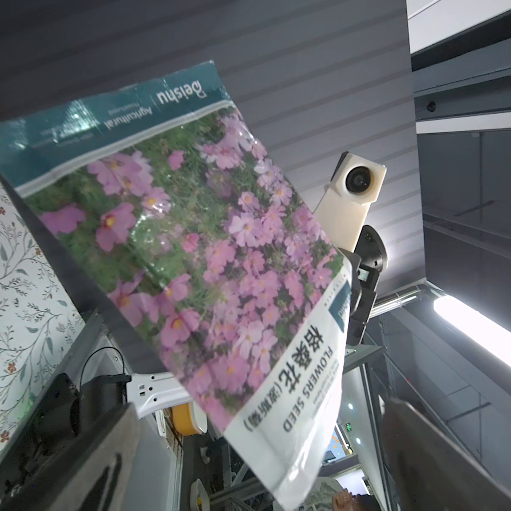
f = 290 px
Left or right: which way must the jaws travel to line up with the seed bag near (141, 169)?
left
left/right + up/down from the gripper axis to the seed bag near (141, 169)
46 mm to the left, 65 mm up
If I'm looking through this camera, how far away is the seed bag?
115 mm
